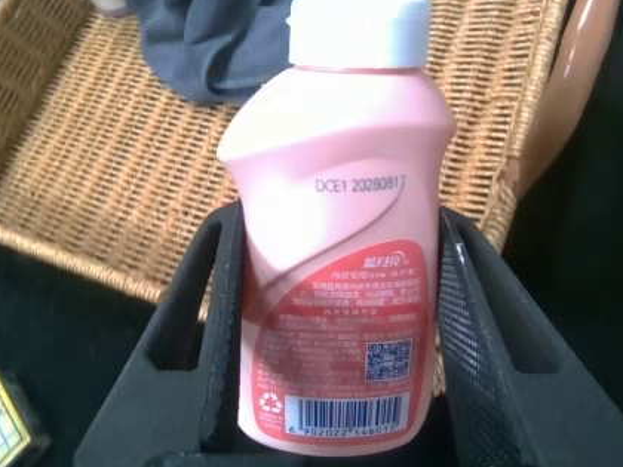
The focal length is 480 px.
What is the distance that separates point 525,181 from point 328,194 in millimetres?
125

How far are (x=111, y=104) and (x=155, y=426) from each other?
36.6cm

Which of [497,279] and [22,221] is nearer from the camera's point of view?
[497,279]

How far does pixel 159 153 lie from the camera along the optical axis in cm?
34.7

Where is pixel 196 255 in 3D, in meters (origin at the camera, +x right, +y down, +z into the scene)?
(-0.025, 0.005, 0.104)

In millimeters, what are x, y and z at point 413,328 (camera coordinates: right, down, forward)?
(23, 22, 110)

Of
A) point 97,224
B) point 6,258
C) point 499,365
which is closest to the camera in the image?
point 499,365

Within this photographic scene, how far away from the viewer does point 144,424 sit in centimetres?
6.9

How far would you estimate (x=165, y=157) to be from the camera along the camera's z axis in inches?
13.52

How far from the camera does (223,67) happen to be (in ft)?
1.061

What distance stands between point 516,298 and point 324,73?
2.31 inches

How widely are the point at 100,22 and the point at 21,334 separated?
0.275m

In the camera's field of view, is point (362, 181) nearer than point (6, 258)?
Yes

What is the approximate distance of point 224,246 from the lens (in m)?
0.105

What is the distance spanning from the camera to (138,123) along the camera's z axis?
0.364m

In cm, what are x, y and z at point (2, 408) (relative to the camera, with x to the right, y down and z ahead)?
(-19.3, 10.9, 29.1)

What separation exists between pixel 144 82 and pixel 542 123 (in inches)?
12.21

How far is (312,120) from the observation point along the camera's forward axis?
9.4 cm

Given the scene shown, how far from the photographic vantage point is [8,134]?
39.1cm

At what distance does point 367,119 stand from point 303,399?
2.57 inches

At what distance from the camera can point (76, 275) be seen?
337mm

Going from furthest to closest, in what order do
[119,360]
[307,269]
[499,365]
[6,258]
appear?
[6,258] > [119,360] > [307,269] > [499,365]
